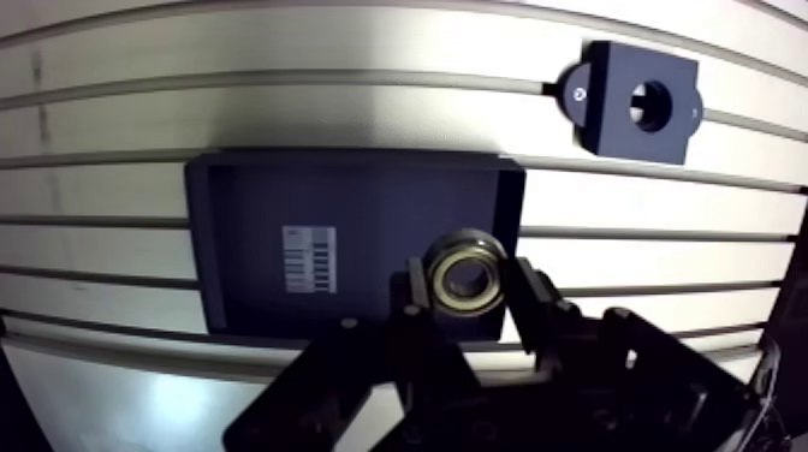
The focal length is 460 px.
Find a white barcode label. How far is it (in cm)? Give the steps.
Position in the image: (309, 259)
Edge pixels: (284, 259), (336, 259)
Span in pixels = 336 - 284 = 52 px
Physical span ≈ 3.6 cm
Depth = focal length · physical span / span in pixels = 460 · 3.6 / 52 = 31.8 cm
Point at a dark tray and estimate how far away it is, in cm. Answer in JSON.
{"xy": [397, 204], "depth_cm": 30.0}
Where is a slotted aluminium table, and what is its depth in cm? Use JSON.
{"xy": [361, 114], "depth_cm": 28.4}
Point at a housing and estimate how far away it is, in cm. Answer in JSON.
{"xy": [611, 112], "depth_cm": 25.8}
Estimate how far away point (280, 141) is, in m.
0.29
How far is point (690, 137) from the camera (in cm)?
28.8
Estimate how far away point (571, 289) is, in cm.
33.1
